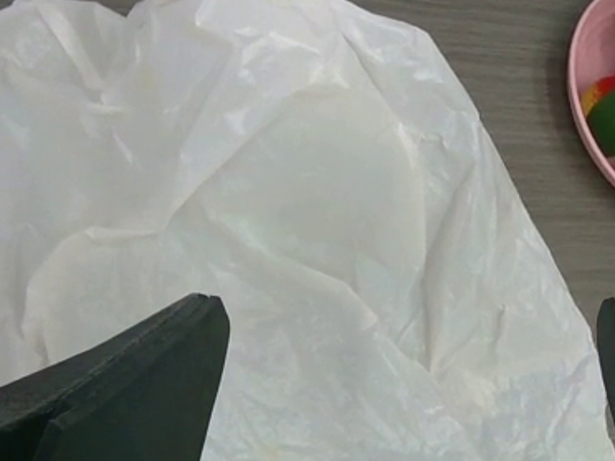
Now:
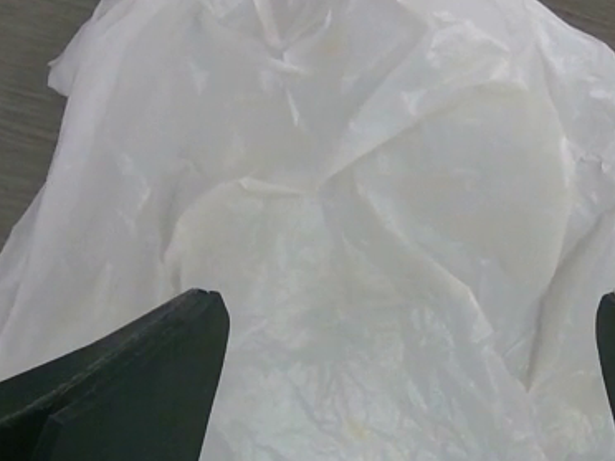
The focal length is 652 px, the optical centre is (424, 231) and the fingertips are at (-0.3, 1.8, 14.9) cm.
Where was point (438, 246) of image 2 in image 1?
[305, 251]
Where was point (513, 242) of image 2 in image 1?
[377, 231]
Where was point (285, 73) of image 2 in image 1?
[106, 115]
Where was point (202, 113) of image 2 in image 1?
[29, 171]
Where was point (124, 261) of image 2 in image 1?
out of view
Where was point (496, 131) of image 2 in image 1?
[331, 131]
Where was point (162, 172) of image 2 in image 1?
out of view
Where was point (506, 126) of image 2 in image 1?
[339, 125]
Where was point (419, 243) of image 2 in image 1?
[285, 253]
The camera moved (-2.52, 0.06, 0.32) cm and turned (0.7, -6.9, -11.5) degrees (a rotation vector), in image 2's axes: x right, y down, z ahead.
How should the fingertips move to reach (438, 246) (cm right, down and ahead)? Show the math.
In image 1: (305, 251)
Lens distortion: small
With the camera's turn undone = (305, 251) rotated by (-0.7, 6.9, 11.5) degrees = (382, 243)
Shift in x = 382 - 438 = -56 px
Pixels from centre = 382 - 424 = -42 px
Depth = (focal length * move right - pixels from centre * move ahead) / shift = (652 * (-2.52) - (-42) * 0.32) / (-56) = (-1643.04 - (-13.44)) / (-56) = -1629.6 / (-56) = 29.1 cm
Right of the camera = (x - centre x) * depth / focal length = (438 - 424) * 29.1 / 652 = 0.6 cm
Down from the camera = (y - centre y) * depth / focal length = (246 - 231) * 29.1 / 652 = 0.7 cm
From the fingertips = (right, down, depth) - fingertips = (0.6, 0.7, 29.1) - (-0.3, 1.8, 14.9) = (0.9, -1.1, 14.2) cm
If I closed now, would that point be between the fingertips? no
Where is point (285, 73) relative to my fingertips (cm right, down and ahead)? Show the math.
In image 1: (106, 115)
Lens distortion: small
With the camera's turn undone = (106, 115) rotated by (-0.7, 6.9, 11.5) degrees = (225, 78)
Shift in x = 225 - 285 = -60 px
Pixels from centre = 225 - 424 = -199 px
Depth = (focal length * move right - pixels from centre * move ahead) / shift = (652 * (-2.52) - (-199) * 0.32) / (-60) = (-1643.04 - (-63.68)) / (-60) = -1579.36 / (-60) = 26.3 cm
Right of the camera = (x - centre x) * depth / focal length = (285 - 424) * 26.3 / 652 = -5.6 cm
Down from the camera = (y - centre y) * depth / focal length = (73 - 231) * 26.3 / 652 = -6.4 cm
From the fingertips = (right, down, depth) - fingertips = (-5.6, -6.4, 26.3) - (-0.3, 1.8, 14.9) = (-5.3, -8.2, 11.4) cm
If I closed now, would that point be between the fingertips? no
